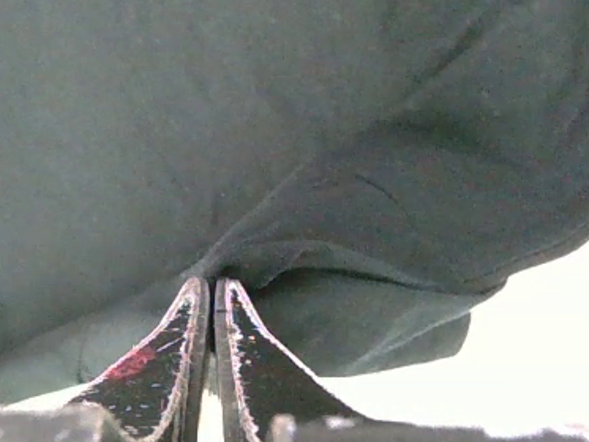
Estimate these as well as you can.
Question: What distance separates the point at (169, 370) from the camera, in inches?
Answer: I'd estimate 3.5 in.

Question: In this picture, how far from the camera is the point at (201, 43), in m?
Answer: Somewhere near 0.316 m.

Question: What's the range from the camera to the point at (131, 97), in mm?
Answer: Its depth is about 341 mm.

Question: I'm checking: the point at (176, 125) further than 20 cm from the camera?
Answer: Yes.

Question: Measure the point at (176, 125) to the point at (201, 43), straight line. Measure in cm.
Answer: It comes to 4.6 cm.

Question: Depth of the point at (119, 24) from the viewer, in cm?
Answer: Its depth is about 33.5 cm.

